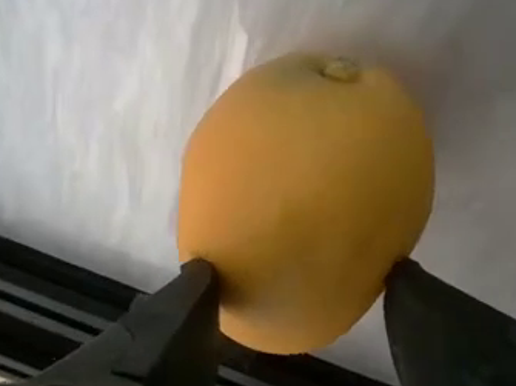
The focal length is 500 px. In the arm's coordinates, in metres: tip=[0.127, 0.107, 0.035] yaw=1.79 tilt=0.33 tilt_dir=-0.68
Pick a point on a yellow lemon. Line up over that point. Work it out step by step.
Yellow lemon: pixel (308, 202)
Where the gripper would land: (303, 285)
Error right in the picture ≈ 0.001 m
Error up in the picture ≈ 0.025 m
Picture right, in the arm's axes = (cos(yaw), sin(yaw)) = (cos(1.79), sin(1.79)) = (-0.217, 0.976)
Picture up, in the arm's axes = (-sin(yaw), cos(yaw)) = (-0.976, -0.217)
Move = error right * picture right + error up * picture up = 0.001 * (-0.217, 0.976) + 0.025 * (-0.976, -0.217) = (-0.025, -0.004) m
Target = tip + move = (0.127, 0.107) + (-0.025, -0.004) = (0.102, 0.103) m
Length of the move = sqrt((-0.025)^2 + (-0.004)^2) = 0.025 m
Lined up already (within 0.02 m)? 0.025 >= 0.02, so no
